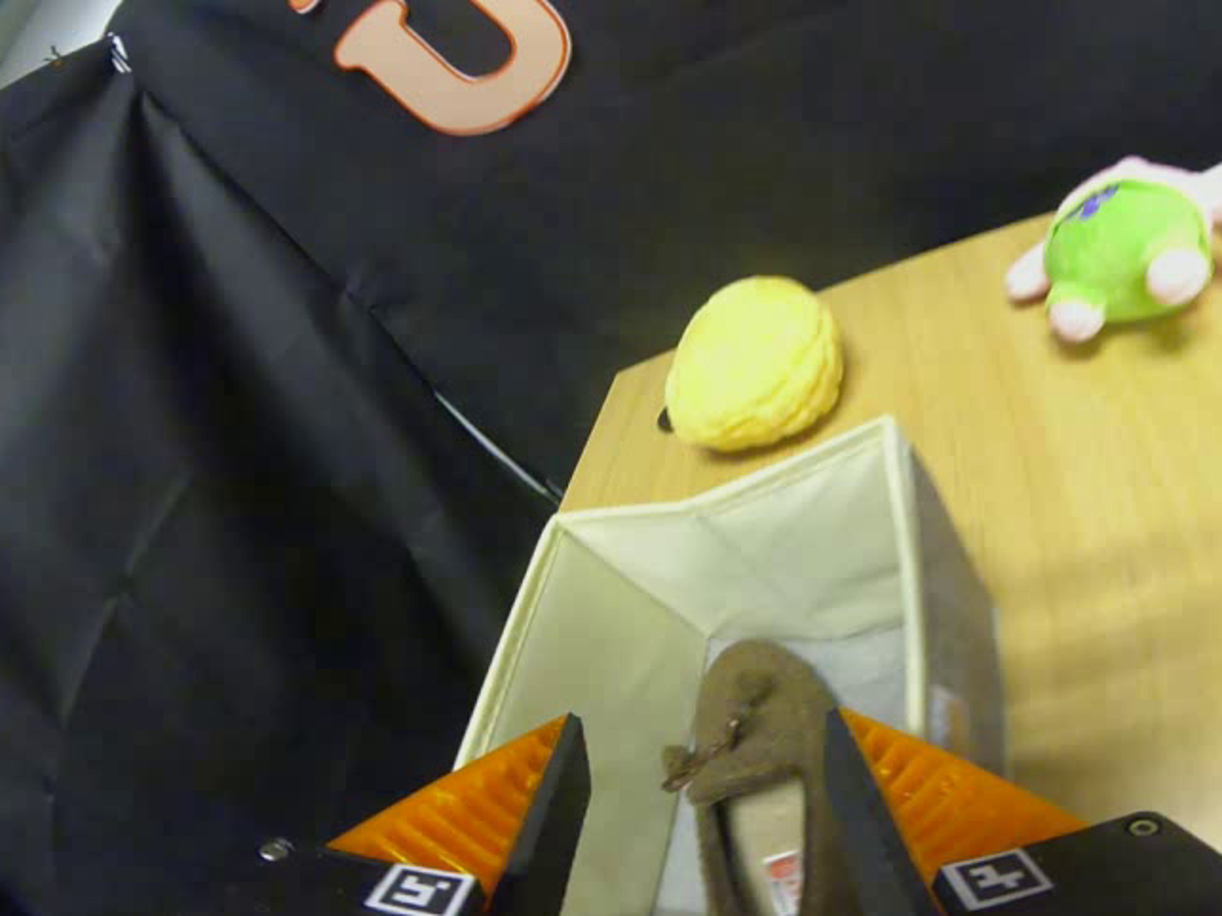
From where the picture was taken, the yellow plush ball is about 47.9 cm away.
The span of the yellow plush ball from edge to edge is 13.8 cm.
Along the camera's viewing axis, the storage box is 30.1 cm out.
